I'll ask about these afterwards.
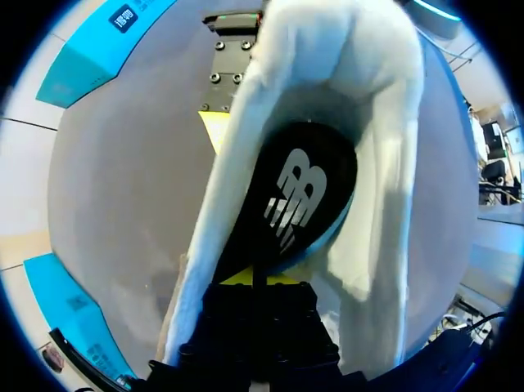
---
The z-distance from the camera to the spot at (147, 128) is 14.6 cm.
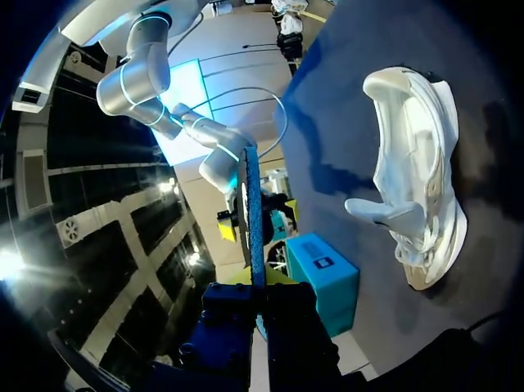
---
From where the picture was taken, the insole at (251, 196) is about 8.8 cm away.
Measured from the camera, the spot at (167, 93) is 118.0 cm away.
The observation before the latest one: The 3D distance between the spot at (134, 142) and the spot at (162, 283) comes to 15.8 cm.
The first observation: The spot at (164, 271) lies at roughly 14.7 cm from the camera.
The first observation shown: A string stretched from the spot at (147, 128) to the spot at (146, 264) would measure 14.7 cm.
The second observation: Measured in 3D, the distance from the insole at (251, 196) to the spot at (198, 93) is 165.5 cm.
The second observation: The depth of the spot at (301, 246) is 65.4 cm.
